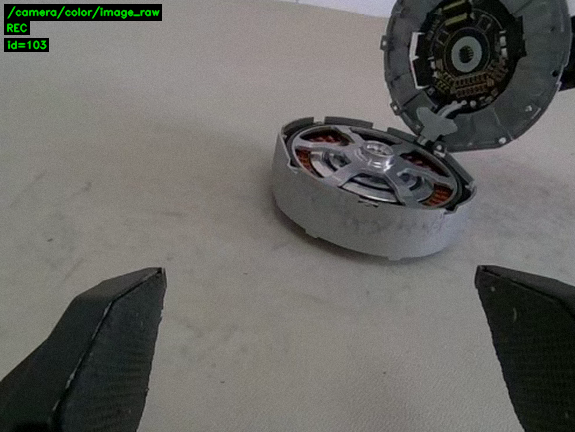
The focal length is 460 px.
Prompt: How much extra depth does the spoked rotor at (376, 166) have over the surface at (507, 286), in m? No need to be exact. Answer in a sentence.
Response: That's about 0.12 m.

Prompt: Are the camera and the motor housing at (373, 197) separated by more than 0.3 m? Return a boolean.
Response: false

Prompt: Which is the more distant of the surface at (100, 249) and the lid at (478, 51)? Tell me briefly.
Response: the lid at (478, 51)

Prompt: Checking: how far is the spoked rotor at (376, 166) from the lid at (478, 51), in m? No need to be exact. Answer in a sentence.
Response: It's about 0.07 m.

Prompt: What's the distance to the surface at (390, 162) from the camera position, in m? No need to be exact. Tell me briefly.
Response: Roughly 0.22 m.

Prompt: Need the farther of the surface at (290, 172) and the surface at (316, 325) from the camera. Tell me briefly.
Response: Probably the surface at (290, 172).

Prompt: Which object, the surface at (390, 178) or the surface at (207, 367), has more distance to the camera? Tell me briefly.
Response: Farther: the surface at (390, 178)

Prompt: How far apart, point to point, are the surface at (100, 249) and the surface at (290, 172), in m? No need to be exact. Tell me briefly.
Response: Approximately 0.08 m.

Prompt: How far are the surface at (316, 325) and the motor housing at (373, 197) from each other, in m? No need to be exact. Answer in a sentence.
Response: That's roughly 0.06 m.

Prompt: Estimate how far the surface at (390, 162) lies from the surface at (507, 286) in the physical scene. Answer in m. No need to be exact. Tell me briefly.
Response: Close to 0.13 m.

